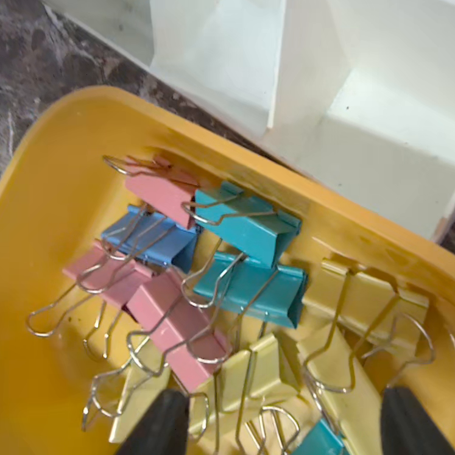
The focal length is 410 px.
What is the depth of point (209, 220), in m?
0.206
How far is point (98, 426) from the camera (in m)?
0.213
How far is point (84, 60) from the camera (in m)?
0.300
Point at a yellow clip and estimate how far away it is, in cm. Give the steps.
Position in the image: (352, 409)
Edge pixels: (326, 411), (373, 384)
Apparent span = sqrt((373 - 326)**2 + (411 - 384)**2) = 54 px
Physical span ~ 2.3 cm
Depth = focal length * physical span / apparent span = 410 * 2.3 / 54 = 17.5 cm
